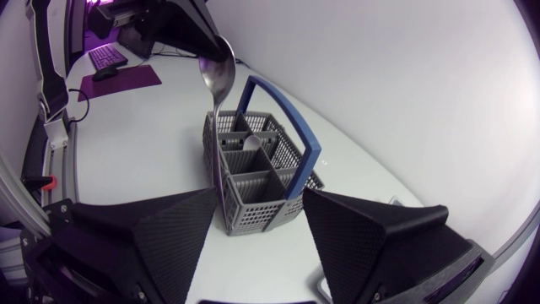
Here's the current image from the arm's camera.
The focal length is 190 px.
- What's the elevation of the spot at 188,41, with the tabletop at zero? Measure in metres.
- ~0.285 m.
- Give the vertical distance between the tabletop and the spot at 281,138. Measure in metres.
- ~0.100 m.
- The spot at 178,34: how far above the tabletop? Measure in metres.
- ~0.289 m.
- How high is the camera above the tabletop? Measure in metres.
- ~0.320 m.
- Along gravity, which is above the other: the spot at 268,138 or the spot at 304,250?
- The spot at 268,138.
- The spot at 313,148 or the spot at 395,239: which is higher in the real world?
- The spot at 395,239.
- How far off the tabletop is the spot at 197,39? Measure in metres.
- ~0.288 m.
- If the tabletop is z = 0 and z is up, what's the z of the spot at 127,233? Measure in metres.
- ~0.270 m.
